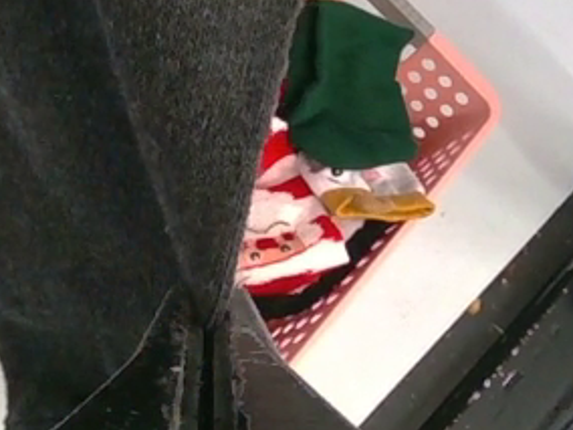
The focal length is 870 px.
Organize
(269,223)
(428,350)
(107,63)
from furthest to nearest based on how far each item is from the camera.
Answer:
1. (428,350)
2. (269,223)
3. (107,63)

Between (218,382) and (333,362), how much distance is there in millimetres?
438

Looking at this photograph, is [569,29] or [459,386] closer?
[459,386]

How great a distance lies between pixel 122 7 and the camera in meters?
0.119

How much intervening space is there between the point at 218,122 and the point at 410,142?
1.269 feet

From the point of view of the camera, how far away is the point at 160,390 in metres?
0.096

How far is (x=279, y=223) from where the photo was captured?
0.451 m

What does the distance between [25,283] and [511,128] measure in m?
0.542

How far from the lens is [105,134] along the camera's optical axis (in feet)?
0.449

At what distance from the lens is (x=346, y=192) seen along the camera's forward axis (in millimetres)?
462

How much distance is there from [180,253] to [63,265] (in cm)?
3.9

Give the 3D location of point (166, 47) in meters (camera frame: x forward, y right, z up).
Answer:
(0.120, -0.017, 0.023)

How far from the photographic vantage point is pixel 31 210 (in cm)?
15.9

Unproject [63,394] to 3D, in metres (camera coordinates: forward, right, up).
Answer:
(0.184, -0.048, -0.039)

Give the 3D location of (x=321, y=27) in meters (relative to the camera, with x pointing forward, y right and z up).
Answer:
(0.467, 0.018, 0.101)

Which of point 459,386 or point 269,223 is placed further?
point 459,386

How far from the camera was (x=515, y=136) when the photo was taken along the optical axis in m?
0.660

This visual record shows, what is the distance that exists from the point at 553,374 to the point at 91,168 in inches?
20.13

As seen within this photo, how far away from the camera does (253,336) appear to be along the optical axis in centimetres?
11.9

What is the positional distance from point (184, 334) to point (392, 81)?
0.409m

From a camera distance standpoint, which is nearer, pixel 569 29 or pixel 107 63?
pixel 107 63

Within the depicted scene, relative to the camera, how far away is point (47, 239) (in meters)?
0.159

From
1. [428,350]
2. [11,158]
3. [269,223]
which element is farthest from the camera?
[428,350]
